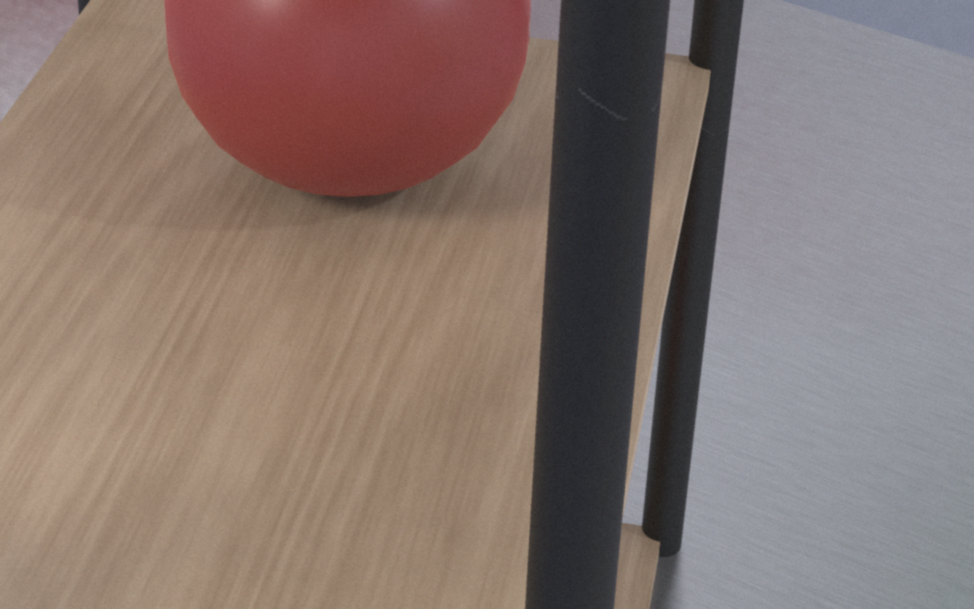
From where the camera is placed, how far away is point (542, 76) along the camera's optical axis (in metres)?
0.536

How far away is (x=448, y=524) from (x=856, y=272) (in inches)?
15.76

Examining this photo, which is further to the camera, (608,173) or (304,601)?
(304,601)

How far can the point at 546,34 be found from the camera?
907mm

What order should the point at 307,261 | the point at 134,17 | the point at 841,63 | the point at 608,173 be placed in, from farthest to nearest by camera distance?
the point at 841,63
the point at 134,17
the point at 307,261
the point at 608,173

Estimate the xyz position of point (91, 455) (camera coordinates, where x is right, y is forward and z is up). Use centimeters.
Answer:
(-7.6, 40.8, -2.9)

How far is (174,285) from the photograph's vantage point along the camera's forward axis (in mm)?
456

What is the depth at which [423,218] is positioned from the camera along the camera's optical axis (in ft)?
1.576

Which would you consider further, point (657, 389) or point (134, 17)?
point (657, 389)

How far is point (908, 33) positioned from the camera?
2174 mm

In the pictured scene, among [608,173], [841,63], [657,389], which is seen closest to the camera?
[608,173]

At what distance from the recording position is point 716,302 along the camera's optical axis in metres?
0.748

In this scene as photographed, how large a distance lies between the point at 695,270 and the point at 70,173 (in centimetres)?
17.8

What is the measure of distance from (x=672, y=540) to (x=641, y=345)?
0.665ft

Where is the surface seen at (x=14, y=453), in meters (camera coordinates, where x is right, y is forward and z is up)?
(-0.091, 0.408, -0.029)

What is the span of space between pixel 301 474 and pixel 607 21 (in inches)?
7.34

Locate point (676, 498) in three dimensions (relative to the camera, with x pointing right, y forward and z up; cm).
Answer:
(5.6, 62.5, -5.8)

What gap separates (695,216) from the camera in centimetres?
56.7

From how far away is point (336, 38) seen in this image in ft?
1.434

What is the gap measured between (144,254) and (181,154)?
4.3 cm

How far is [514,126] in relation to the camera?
1.690ft

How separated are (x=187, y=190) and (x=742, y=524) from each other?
240 mm

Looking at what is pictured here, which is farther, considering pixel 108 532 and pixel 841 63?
pixel 841 63
